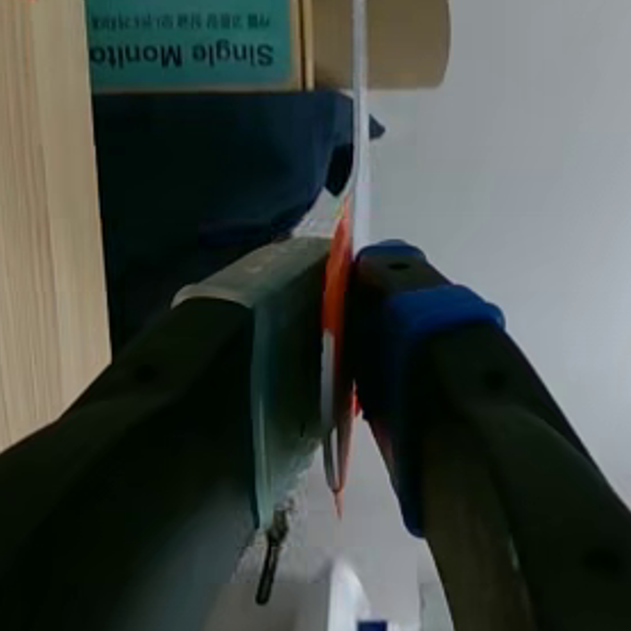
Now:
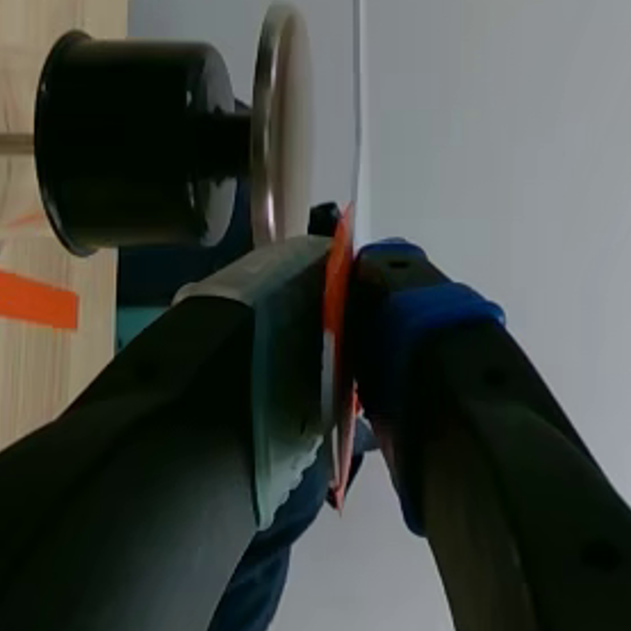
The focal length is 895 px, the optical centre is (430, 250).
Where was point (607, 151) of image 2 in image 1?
out of view
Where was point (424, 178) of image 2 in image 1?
out of view
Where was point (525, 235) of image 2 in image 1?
out of view
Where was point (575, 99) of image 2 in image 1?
out of view
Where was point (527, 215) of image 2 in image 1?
out of view
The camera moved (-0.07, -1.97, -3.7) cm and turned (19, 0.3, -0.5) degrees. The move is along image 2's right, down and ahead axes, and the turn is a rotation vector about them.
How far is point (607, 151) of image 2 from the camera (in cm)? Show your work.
In image 1: out of view, so can't triangulate
Depth ≈ 105.4 cm
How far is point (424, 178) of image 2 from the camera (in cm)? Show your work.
In image 1: out of view, so can't triangulate
Depth ≈ 107.2 cm
